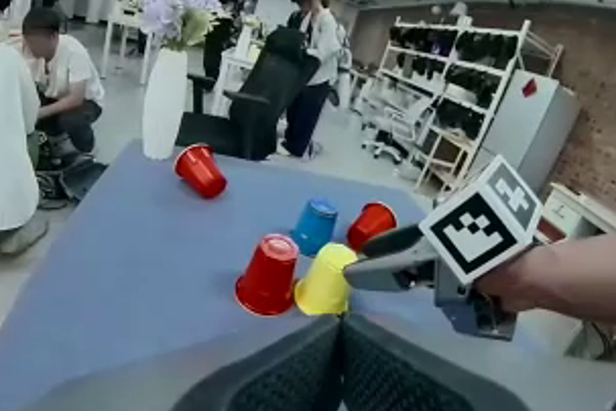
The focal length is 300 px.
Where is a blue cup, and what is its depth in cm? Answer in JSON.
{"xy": [314, 230], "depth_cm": 45.4}
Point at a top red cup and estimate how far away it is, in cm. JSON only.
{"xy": [377, 216], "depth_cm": 53.3}
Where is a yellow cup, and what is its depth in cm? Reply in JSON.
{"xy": [324, 294], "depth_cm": 35.3}
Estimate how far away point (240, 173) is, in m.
0.624
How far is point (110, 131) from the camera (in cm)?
214.6
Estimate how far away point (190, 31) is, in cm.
46.6
